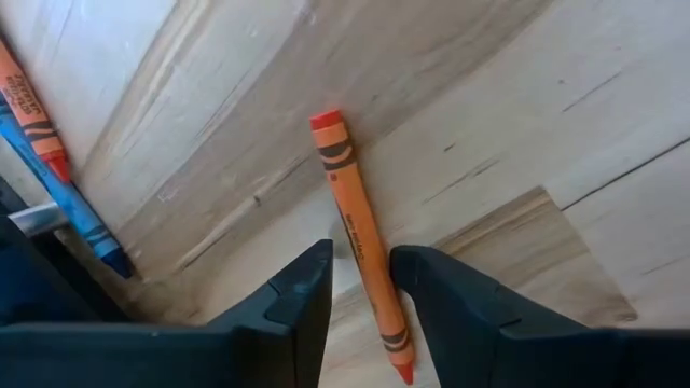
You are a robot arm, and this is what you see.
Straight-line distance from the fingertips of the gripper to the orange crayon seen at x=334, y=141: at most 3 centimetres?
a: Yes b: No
b
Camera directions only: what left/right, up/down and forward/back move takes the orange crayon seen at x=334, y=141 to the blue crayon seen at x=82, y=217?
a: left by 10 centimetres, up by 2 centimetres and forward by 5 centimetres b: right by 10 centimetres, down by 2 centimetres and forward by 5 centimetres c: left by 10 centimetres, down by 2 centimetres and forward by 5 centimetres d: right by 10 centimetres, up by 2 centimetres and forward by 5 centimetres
c
